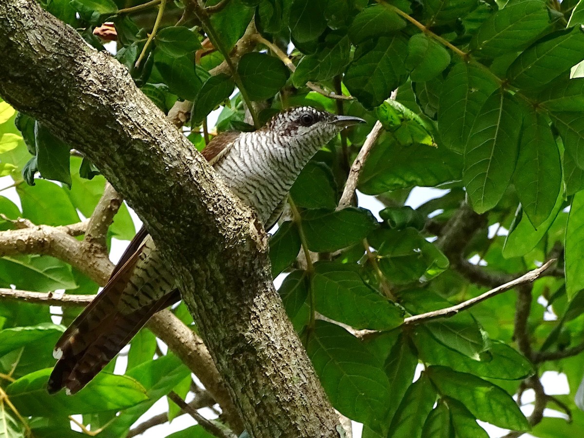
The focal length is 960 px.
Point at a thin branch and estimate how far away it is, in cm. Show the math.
Pixel: (479, 298)
Opposite edges: (405, 324), (554, 260)
Size in the image = √((554 − 405)² + (324 − 260)²) = 162 px
Physical size ≈ 8.5 cm
Distance = focal length × physical size / size in the image = 960 × 8.5 / 162 = 50.4 cm
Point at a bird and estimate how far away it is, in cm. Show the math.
Pixel: (145, 265)
Opposite edges: (47, 389), (318, 111)
Size in the image = √((318 − 47)² + (389 − 111)²) = 388 px
Physical size ≈ 22.5 cm
Distance = focal length × physical size / size in the image = 960 × 22.5 / 388 = 55.7 cm
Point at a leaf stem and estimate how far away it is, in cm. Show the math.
Pixel: (307, 264)
Opposite edges: (289, 196), (306, 341)
Size in the image = √((306 − 289)² + (341 − 196)²) = 146 px
Physical size ≈ 7.9 cm
Distance = focal length × physical size / size in the image = 960 × 7.9 / 146 = 51.9 cm
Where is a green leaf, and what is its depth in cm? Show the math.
Pixel: (77, 403)
Opposite edges: (9, 396), (145, 393)
Size in the image = √((145 − 9)² + (396 − 393)²) = 136 px
Physical size ≈ 7.2 cm
Distance = focal length × physical size / size in the image = 960 × 7.2 / 136 = 50.8 cm
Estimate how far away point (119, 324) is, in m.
0.56
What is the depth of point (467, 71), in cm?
46.6
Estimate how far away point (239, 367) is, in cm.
44.0
